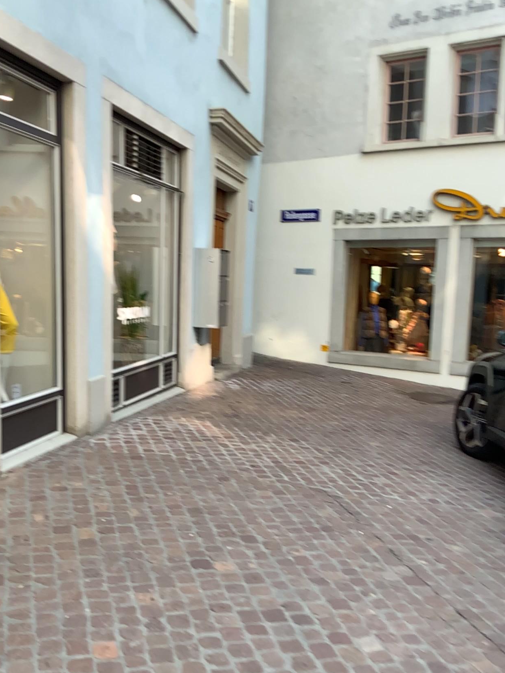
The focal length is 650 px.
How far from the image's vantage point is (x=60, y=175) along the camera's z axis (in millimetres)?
4805

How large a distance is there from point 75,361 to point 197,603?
8.70 ft

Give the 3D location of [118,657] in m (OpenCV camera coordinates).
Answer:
(-0.47, 1.13, 2.24)

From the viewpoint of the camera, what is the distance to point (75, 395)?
16.1 feet

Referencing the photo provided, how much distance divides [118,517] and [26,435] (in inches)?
49.7

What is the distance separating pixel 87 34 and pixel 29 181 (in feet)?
3.97

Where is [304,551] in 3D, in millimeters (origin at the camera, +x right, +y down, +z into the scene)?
(272, 1118, 3354)

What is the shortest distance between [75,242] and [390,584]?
10.7ft

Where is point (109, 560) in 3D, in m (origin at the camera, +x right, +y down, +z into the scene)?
(-0.66, 1.04, 2.97)

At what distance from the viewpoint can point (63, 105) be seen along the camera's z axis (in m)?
4.74

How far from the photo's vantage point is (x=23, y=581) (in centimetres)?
271

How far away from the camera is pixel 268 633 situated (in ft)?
8.26

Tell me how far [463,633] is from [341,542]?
0.93 meters

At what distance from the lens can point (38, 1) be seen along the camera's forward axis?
4.21 m

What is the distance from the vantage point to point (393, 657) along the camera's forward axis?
246 centimetres

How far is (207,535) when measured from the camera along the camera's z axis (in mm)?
3376

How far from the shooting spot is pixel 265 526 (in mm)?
3605
